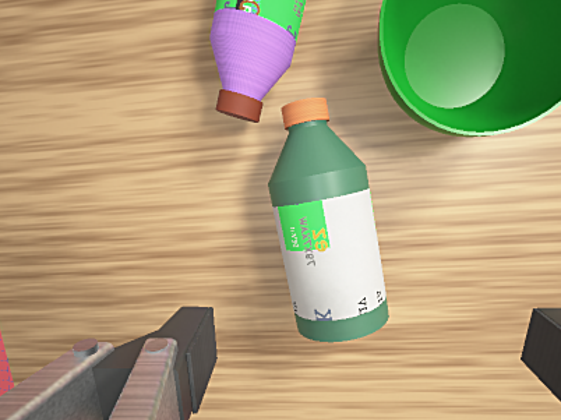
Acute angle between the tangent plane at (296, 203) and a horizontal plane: 23°
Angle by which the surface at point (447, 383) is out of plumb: 90°
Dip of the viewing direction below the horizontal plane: 79°
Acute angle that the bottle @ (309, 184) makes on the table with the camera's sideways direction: 79°
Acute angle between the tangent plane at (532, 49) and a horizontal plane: 55°
